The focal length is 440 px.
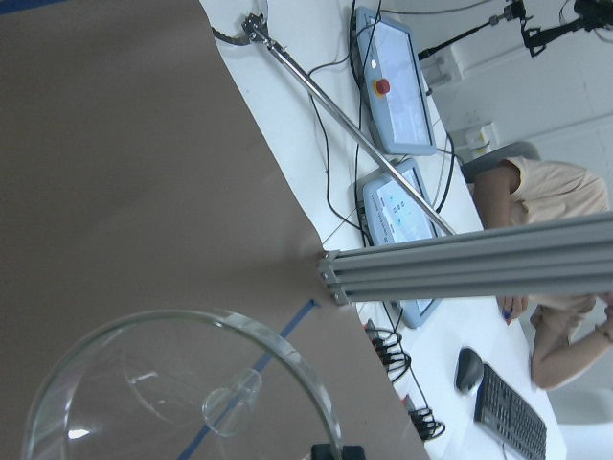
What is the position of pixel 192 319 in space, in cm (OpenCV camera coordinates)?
(-5.9, 4.5, 22.9)

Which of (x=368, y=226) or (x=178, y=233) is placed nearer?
(x=178, y=233)

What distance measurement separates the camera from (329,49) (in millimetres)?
815

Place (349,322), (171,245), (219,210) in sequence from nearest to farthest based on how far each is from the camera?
(171,245) < (219,210) < (349,322)

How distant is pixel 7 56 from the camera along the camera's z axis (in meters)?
0.346

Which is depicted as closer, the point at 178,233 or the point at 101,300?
the point at 101,300

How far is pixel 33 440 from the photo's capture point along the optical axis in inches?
7.34

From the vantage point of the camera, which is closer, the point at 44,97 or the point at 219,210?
the point at 44,97

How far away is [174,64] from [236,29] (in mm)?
243

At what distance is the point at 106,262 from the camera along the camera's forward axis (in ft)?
1.227

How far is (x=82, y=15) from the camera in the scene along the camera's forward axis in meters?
0.393

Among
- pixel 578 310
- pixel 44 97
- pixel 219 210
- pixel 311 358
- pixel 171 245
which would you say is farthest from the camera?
pixel 578 310

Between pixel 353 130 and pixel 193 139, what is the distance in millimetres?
369

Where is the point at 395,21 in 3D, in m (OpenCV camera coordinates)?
(0.187, -0.444, 0.939)

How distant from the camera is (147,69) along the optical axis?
43.0cm

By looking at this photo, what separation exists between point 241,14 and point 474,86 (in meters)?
1.775

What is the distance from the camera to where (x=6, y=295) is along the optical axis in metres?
0.320

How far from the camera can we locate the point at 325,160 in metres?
0.757

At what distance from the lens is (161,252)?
1.344 ft

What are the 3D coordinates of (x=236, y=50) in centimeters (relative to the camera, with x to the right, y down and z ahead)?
(-10.3, -26.5, 64.9)

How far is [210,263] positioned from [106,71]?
0.656ft

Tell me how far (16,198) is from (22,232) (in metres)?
0.026

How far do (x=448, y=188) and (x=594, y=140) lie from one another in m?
1.370
